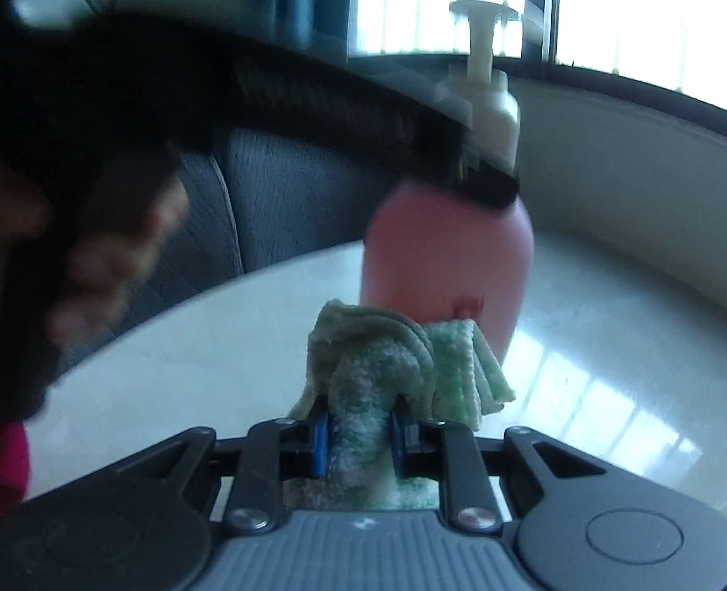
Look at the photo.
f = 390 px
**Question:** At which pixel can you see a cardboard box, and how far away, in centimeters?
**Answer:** I can't spot any cardboard box.

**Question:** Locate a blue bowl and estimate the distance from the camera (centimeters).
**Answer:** This image doesn't seem to have a blue bowl in it.

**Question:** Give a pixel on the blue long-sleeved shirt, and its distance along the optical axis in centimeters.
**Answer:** I don't see any blue long-sleeved shirt in this image.

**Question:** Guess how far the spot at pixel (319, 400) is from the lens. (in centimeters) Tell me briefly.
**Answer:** 12.5 cm.

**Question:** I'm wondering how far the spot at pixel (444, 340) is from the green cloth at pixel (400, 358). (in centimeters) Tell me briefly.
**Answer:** It comes to 2.1 cm.

